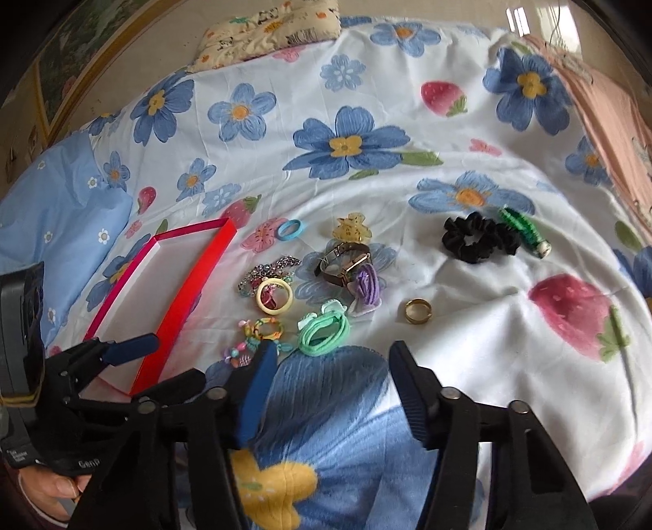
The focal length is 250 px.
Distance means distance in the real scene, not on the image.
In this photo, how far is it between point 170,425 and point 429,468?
0.134 metres

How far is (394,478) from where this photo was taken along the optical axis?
10.8 cm

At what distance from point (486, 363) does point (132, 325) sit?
0.419 metres

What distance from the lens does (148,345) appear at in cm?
17.5

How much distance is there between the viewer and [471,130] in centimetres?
44.2

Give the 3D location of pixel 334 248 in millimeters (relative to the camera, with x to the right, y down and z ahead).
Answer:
(5, -35, 287)

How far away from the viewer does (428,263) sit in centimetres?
23.7

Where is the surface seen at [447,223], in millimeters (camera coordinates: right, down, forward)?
(125, -60, 243)

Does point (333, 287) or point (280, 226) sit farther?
point (280, 226)

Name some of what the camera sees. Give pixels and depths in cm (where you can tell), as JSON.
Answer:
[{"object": "blue pillow", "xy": [53, 220]}, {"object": "blue hair tie", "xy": [288, 228]}, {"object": "green hair tie", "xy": [323, 332]}, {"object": "black scrunchie", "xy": [479, 236], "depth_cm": 22.8}, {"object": "green clip", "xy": [525, 230], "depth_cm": 21.6}, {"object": "patterned pillow", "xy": [268, 29]}]

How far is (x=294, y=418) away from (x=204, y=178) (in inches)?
25.70

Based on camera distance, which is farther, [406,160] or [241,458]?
[406,160]

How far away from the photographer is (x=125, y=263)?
476 millimetres

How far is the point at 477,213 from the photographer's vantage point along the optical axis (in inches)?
9.08

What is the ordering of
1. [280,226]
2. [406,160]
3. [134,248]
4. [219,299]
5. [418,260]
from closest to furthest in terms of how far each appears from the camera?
[418,260], [219,299], [280,226], [406,160], [134,248]

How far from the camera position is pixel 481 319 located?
0.155 meters

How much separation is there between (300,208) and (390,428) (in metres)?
0.327

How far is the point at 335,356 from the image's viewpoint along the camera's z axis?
183mm
